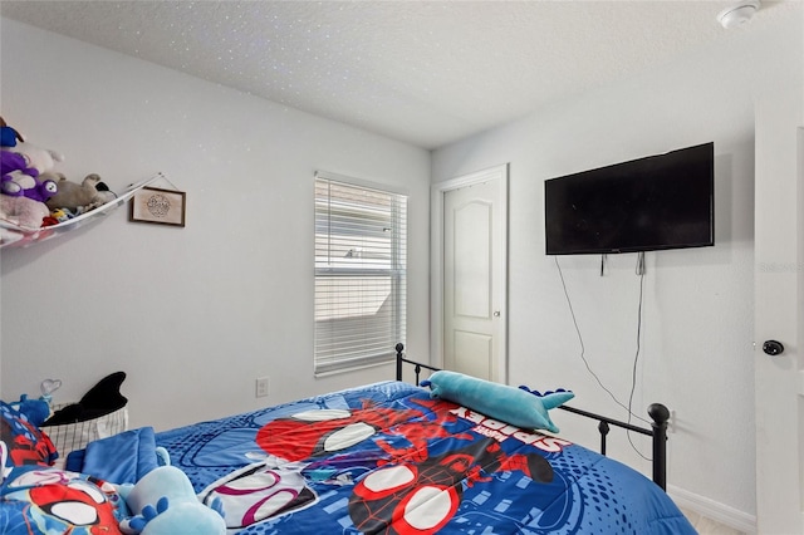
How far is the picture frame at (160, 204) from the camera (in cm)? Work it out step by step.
Edges: (129, 202), (186, 209)
Actual span ~ 33.3 cm
Apparent span = sqrt((186 - 129)**2 + (209 - 202)**2) = 57 px
Focal length ~ 400 px
Depth = focal length * actual span / apparent span = 400 * 33.3 / 57 = 233.7 cm
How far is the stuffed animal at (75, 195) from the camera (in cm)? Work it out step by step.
Edges: (49, 198), (113, 196)
Actual span ~ 31.2 cm
Apparent span = sqrt((113 - 49)**2 + (198 - 196)**2) = 64 px
Depth = focal length * actual span / apparent span = 400 * 31.2 / 64 = 195.0 cm
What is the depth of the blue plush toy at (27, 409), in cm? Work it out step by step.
Edges: (9, 405), (50, 405)
Actual span ~ 16.7 cm
Apparent span = 50 - 9 = 41 px
Depth = focal length * actual span / apparent span = 400 * 16.7 / 41 = 162.9 cm
